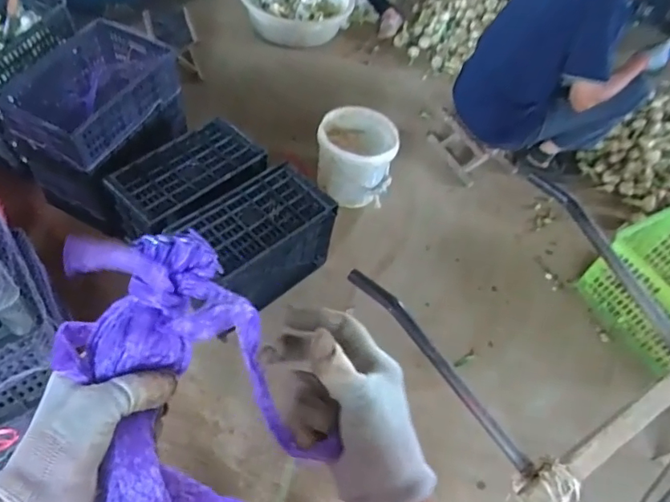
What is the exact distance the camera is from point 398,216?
72.18 inches

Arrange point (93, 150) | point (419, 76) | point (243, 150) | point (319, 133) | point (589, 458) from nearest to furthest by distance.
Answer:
point (589, 458) → point (93, 150) → point (243, 150) → point (319, 133) → point (419, 76)

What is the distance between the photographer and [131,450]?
1.043 feet

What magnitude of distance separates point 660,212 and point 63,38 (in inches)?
80.32

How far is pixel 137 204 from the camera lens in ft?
4.418

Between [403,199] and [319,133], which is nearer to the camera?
[319,133]

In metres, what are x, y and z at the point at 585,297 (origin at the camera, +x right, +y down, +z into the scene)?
(0.839, 0.159, 1.802)

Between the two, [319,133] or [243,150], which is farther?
[319,133]

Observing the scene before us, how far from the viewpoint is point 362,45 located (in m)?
2.549

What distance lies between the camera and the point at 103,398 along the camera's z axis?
1.000 feet

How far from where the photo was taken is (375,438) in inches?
12.40

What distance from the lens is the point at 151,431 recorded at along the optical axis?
327 millimetres

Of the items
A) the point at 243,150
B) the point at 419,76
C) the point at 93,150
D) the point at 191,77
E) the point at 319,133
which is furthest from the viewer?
the point at 419,76

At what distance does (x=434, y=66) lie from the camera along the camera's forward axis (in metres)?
2.476

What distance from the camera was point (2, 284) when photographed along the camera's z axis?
0.644 metres

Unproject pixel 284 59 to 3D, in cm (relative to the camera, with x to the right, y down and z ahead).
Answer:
(-24.3, -90.9, 241.6)

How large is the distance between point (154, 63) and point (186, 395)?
3.174ft

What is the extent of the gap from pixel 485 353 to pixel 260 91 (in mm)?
1488

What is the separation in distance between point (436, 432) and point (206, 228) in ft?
2.844

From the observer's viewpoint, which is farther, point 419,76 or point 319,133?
point 419,76

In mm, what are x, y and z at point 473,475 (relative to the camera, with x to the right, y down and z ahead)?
(356, 583, 1363)

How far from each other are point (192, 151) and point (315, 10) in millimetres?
1286

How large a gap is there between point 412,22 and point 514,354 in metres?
1.858
